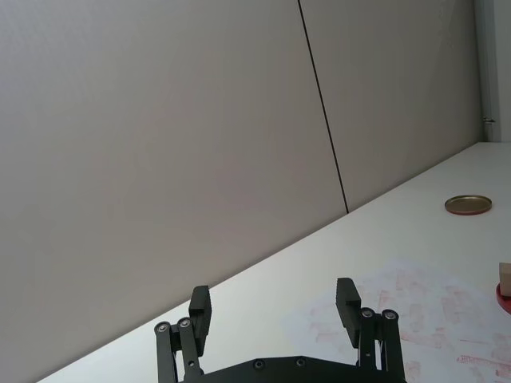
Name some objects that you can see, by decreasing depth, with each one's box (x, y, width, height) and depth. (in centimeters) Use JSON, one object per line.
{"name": "gold jar lid", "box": [445, 195, 47, 20], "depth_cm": 51.5}
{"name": "wooden block", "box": [499, 263, 12, 34], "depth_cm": 33.3}

